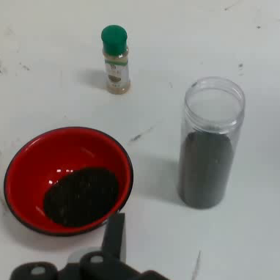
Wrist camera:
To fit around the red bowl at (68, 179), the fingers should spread 156 mm.
